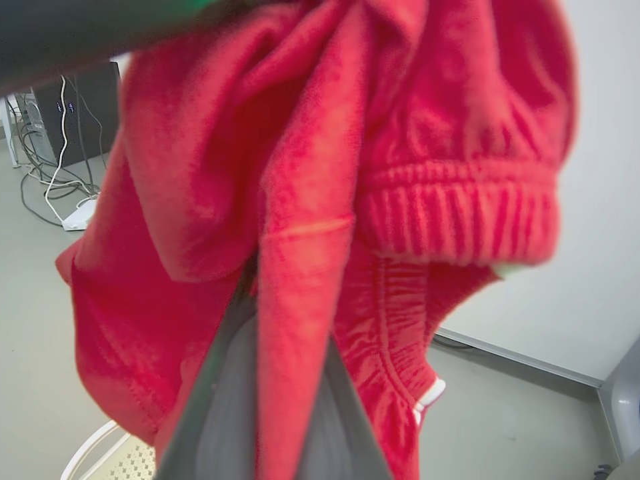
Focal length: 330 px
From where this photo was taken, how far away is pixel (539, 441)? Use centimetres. 58.1 centimetres
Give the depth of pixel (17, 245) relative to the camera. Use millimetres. 914 millimetres
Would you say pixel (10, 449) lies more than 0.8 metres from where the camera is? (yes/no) No
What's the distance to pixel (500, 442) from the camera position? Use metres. 0.573 metres
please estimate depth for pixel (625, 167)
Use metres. 0.448 metres
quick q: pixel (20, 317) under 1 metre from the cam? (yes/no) Yes
